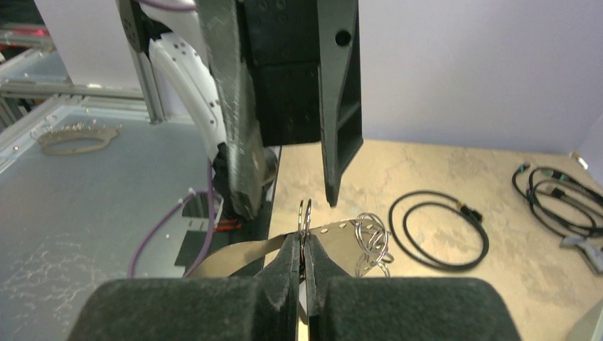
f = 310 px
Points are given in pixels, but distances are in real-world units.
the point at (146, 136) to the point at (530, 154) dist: 0.901 metres
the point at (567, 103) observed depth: 0.697 metres
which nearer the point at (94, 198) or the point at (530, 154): The point at (94, 198)
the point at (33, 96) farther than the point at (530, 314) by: 0.441 metres
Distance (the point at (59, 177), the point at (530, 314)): 0.813 metres
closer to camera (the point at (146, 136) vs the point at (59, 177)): The point at (59, 177)
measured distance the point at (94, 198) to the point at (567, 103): 1.002 metres
